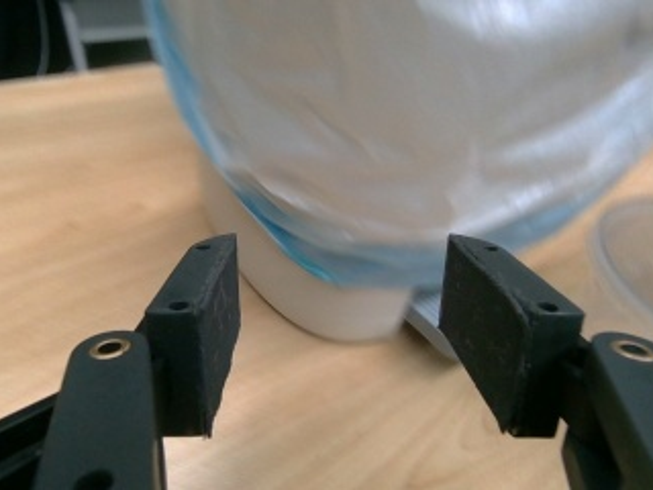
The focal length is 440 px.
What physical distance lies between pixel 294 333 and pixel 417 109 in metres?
0.137

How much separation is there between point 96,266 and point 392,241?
17.1cm

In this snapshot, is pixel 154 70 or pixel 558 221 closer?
pixel 558 221

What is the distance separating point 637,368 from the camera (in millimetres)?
66

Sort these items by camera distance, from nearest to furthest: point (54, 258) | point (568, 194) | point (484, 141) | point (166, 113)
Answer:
point (484, 141) → point (568, 194) → point (54, 258) → point (166, 113)

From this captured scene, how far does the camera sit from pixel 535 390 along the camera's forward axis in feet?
0.251

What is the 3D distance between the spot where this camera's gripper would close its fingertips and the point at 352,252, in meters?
0.055

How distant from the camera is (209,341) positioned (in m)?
0.077

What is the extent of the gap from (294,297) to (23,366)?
0.414 ft

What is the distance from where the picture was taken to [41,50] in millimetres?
1614

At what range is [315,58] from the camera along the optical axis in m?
0.123

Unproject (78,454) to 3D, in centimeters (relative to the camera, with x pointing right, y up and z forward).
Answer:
(-2.8, -2.4, 4.8)

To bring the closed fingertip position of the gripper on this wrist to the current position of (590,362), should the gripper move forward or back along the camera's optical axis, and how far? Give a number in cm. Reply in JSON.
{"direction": "back", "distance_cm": 4.4}

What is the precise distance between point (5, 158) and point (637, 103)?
370 mm

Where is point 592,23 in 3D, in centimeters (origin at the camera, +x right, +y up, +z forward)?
(7.1, 5.9, 12.2)

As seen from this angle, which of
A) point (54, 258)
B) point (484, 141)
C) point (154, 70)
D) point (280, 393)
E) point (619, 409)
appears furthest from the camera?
point (154, 70)

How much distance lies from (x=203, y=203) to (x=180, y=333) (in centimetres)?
23.4

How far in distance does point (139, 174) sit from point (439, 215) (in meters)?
0.238

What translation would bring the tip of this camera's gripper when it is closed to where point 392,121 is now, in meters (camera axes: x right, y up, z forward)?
(0.016, 0.042, 0.010)

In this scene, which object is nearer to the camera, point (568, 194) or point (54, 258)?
point (568, 194)

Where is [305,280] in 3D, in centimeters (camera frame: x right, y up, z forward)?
(-1.0, -1.6, 19.7)

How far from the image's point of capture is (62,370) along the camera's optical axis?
0.628ft

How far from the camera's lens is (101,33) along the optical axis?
1.572 meters

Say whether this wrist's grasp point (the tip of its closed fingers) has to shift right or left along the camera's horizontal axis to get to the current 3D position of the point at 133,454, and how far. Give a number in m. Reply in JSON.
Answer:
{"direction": "left", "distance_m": 0.024}

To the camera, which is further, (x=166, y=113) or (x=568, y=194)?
(x=166, y=113)

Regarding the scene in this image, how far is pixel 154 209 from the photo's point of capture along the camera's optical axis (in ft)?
0.927

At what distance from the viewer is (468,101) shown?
12.1cm
